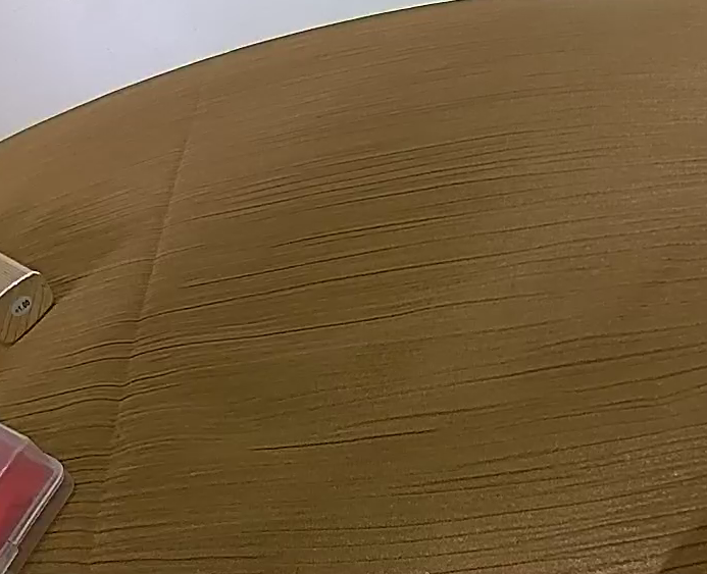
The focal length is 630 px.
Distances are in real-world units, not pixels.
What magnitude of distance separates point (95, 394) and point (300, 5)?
320 millimetres

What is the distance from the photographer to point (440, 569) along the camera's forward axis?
129mm

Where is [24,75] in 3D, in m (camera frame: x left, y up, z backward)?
(0.267, 0.185, -0.448)

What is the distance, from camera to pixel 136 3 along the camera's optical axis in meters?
0.410

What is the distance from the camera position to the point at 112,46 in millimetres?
433

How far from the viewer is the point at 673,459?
0.134 meters

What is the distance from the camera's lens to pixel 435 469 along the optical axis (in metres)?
0.151

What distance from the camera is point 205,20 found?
418mm

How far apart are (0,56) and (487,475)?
0.498 m

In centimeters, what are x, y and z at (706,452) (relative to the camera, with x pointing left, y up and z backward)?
(-8.7, -3.7, -13.3)

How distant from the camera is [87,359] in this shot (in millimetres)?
215

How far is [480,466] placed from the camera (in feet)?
0.487

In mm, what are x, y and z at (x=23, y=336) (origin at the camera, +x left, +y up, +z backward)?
(136, -16, -234)

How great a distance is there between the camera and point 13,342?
231 millimetres
